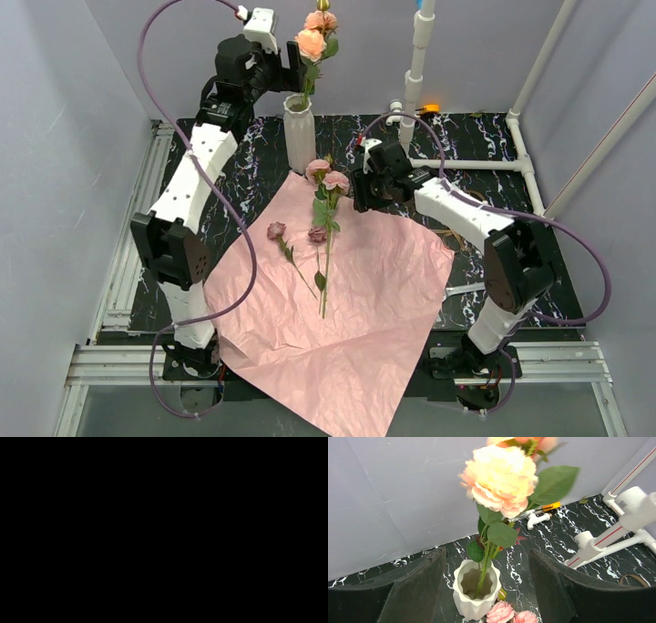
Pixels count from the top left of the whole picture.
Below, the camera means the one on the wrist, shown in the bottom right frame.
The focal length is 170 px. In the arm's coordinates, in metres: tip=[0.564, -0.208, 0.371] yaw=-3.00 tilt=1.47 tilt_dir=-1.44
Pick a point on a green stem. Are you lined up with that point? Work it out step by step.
Green stem: pixel (483, 569)
Going straight down, the gripper lands at: (473, 611)
Error right in the image ≈ 0.007 m
Error up in the image ≈ 0.023 m
Image right, in the arm's axes = (cos(yaw), sin(yaw)) = (cos(-3.00), sin(-3.00)) = (-0.990, -0.141)
Image up, in the arm's axes = (-sin(yaw), cos(yaw)) = (0.141, -0.990)
Move = error right × image right + error up × image up = 0.007 × (-0.990, -0.141) + 0.023 × (0.141, -0.990) = (-0.004, -0.024) m
New position = tip + move = (0.564, -0.208) + (-0.004, -0.024) = (0.560, -0.232) m
Length of the move = √((-0.004)² + (-0.024)²) = 0.024 m
Lined up (within 0.02 m)? 0.024 ≥ 0.02, so no
